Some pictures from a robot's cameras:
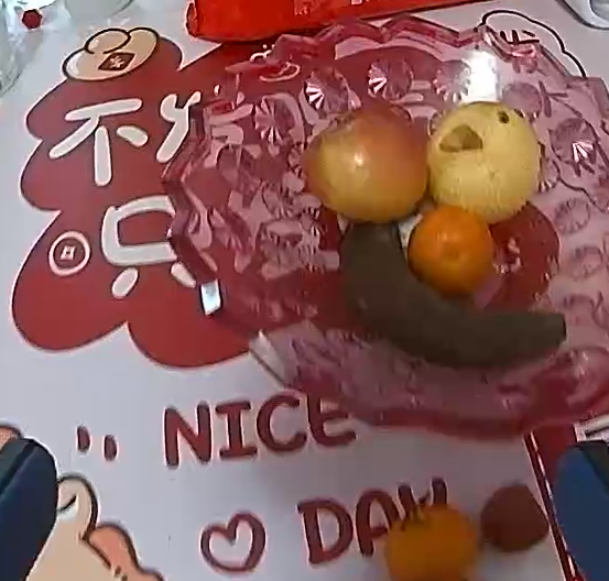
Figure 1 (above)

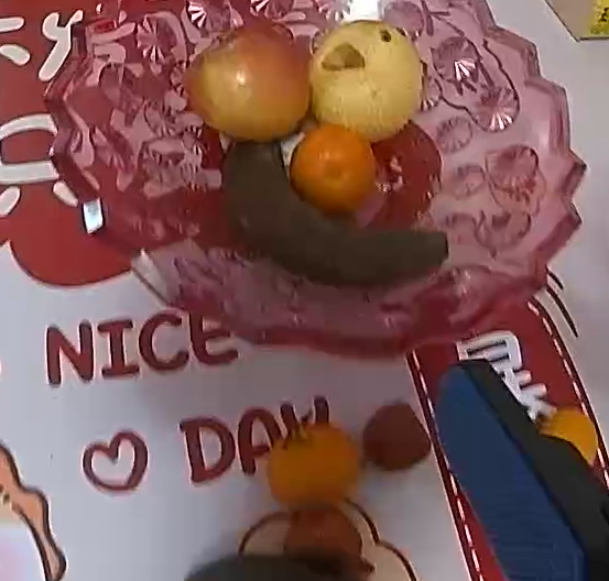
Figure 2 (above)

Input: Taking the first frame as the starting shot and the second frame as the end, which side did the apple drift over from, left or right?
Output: right
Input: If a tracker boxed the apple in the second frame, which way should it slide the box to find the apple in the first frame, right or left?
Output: right
